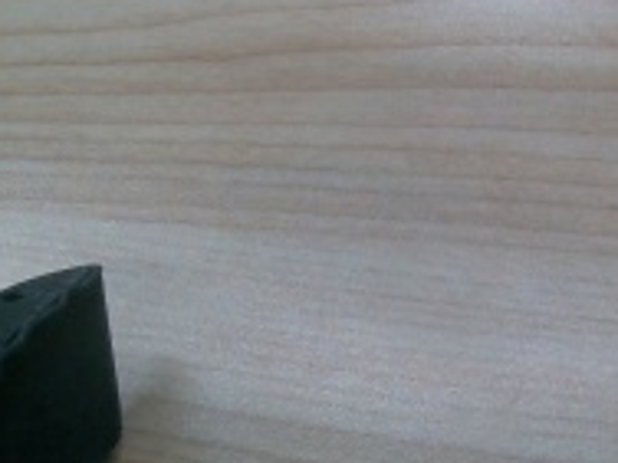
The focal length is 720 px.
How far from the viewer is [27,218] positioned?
0.392ft

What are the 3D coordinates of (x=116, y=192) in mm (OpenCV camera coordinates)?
(-30, -6, 120)

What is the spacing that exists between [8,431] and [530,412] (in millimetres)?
63

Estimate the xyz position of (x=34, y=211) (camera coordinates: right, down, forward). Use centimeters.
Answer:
(-4.3, -0.3, 12.0)

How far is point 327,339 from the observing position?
4.08 inches

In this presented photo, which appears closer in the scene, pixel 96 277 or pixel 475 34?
pixel 96 277

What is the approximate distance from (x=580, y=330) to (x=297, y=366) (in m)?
0.04

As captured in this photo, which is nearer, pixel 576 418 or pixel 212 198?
pixel 576 418

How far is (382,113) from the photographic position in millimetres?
121

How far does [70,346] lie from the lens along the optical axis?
78mm

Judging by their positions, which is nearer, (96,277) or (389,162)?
(96,277)

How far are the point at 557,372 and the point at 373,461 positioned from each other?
0.093 feet

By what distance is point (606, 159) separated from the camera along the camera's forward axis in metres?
0.11

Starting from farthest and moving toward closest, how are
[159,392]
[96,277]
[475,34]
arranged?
[475,34] > [159,392] > [96,277]

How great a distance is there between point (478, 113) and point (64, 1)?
0.08 m

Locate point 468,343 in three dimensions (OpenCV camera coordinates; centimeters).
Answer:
(2.3, 1.6, 10.0)

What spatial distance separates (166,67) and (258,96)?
0.060 ft

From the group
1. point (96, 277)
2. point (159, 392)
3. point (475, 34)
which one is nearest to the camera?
point (96, 277)

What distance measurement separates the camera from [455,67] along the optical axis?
0.407ft

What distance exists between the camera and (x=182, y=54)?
13.2 centimetres

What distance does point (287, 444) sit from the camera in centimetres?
9.7

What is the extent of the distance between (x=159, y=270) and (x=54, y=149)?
0.101 feet

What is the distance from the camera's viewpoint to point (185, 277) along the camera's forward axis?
111mm
